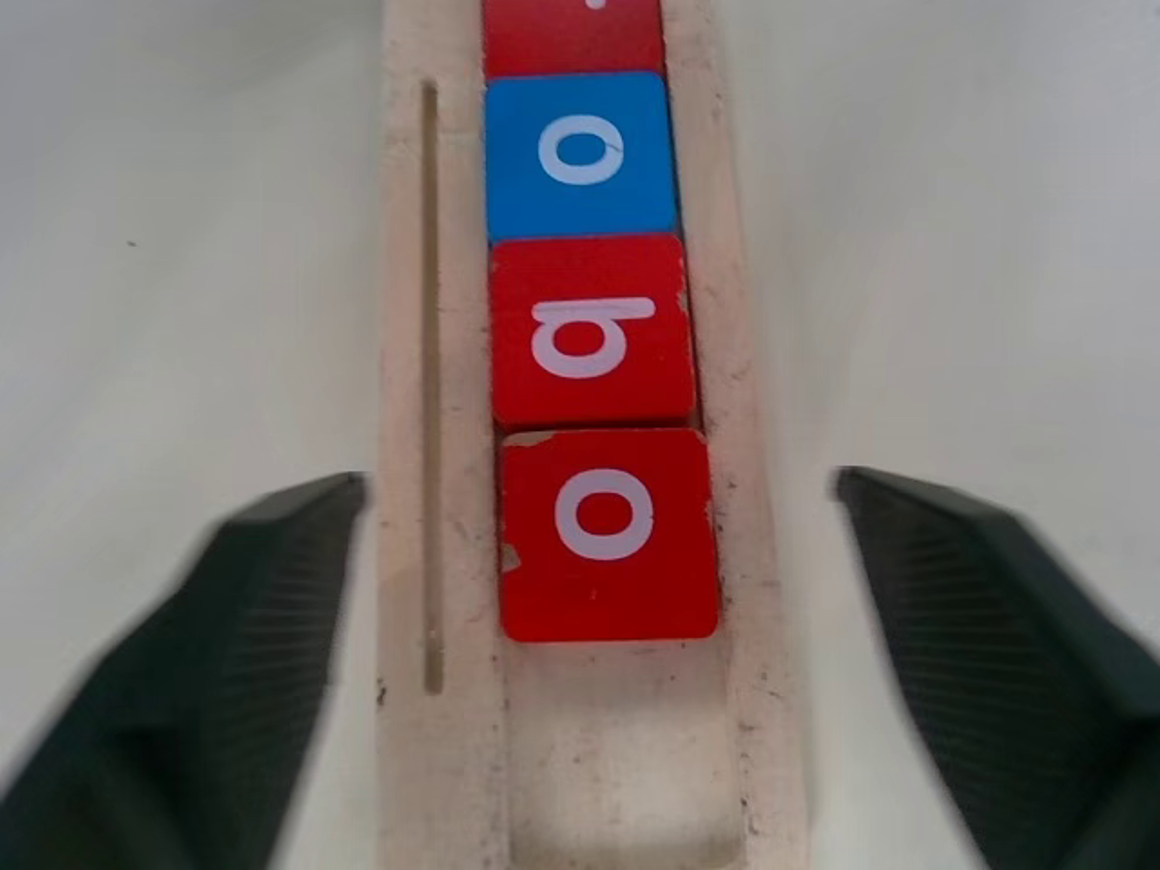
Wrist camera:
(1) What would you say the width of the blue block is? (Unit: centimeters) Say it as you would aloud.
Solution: three centimetres
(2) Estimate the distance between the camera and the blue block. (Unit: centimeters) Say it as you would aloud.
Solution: eleven centimetres
